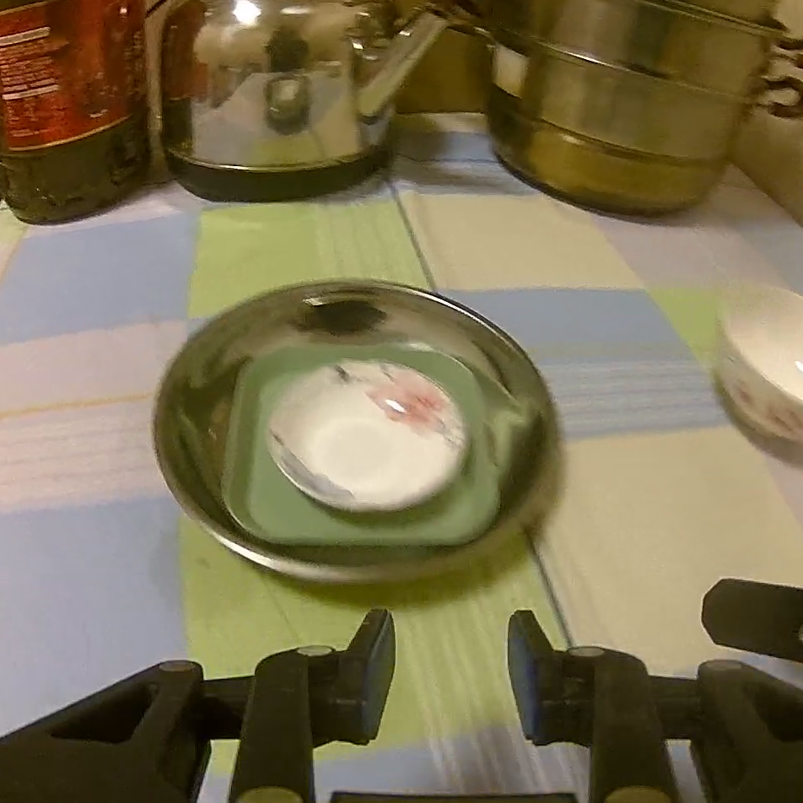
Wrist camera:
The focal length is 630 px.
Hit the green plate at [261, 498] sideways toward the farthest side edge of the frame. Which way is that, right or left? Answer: right
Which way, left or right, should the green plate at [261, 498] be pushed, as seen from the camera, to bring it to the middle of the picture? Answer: right
